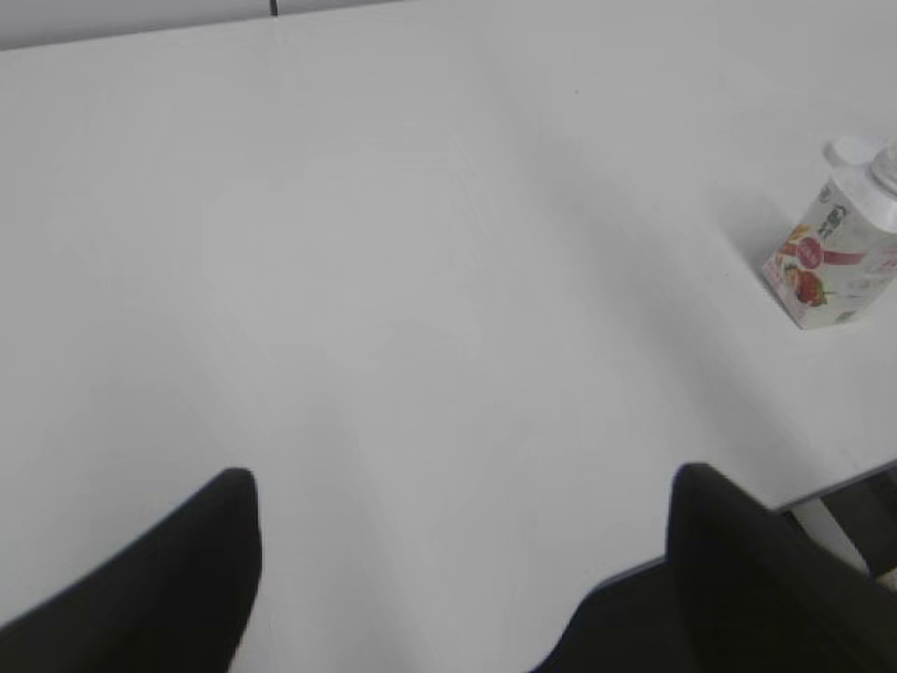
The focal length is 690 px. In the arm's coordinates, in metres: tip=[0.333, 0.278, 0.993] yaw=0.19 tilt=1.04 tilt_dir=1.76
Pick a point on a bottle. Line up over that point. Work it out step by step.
Bottle: at (833, 260)
Spot straight below the gripper: below the picture
Gap right in the picture ≈ 0.219 m
Gap up in the picture ≈ 0.231 m
Picture right, in the arm's axes = (cos(yaw), sin(yaw)) = (cos(0.19), sin(0.19)) = (0.982, 0.189)
Picture up, in the arm's axes = (-sin(yaw), cos(yaw)) = (-0.189, 0.982)
Move = gap right × picture right + gap up × picture up = 0.219 × (0.982, 0.189) + 0.231 × (-0.189, 0.982) = (0.171, 0.268) m
New position = tip + move = (0.333, 0.278) + (0.171, 0.268) = (0.504, 0.546) m
Length of the move = √(0.171² + 0.268²) = 0.318 m
Lined up already (within 0.02 m)? 0.318 ≥ 0.02, so no
